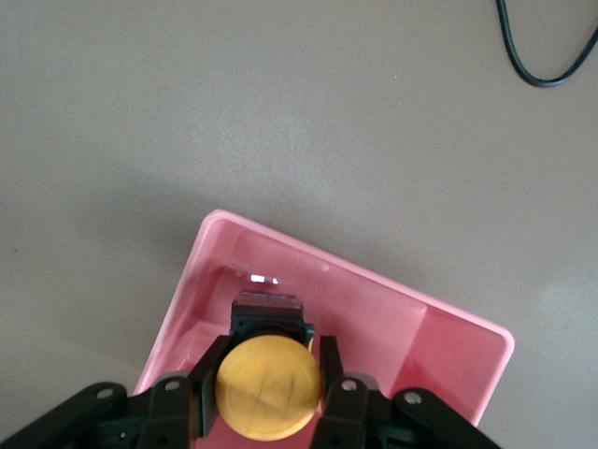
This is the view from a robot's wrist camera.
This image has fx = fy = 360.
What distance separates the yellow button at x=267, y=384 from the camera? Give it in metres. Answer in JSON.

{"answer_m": 0.127}

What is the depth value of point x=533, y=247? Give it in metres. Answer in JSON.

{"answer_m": 0.229}

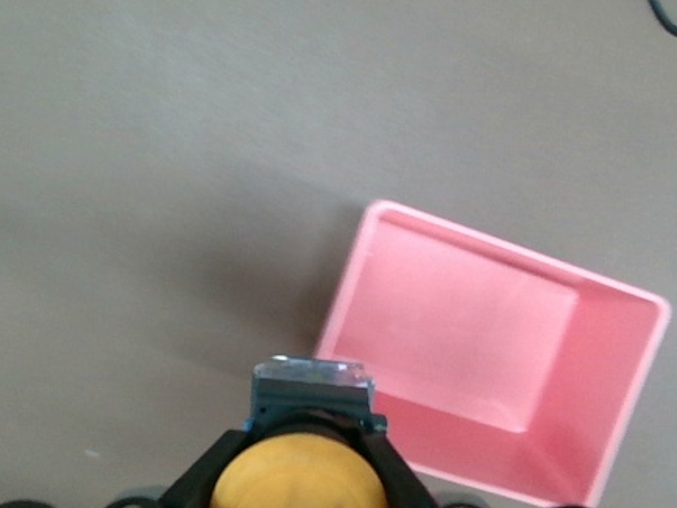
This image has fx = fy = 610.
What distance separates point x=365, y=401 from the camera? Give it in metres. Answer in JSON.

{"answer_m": 0.165}

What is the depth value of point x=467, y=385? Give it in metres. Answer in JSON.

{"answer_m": 0.337}

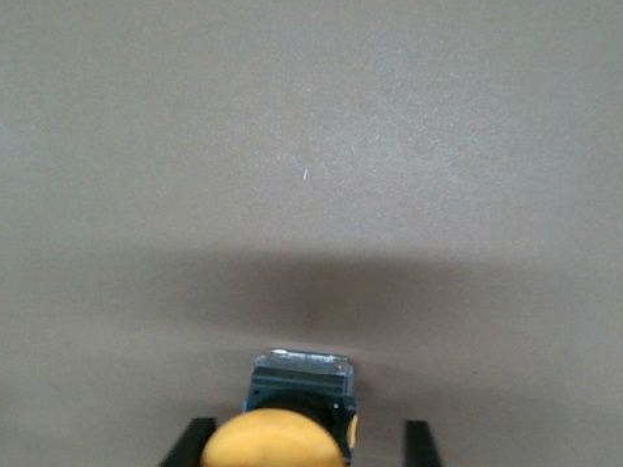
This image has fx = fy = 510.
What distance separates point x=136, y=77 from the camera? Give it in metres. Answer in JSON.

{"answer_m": 0.207}

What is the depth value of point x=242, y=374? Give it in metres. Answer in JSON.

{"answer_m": 0.207}

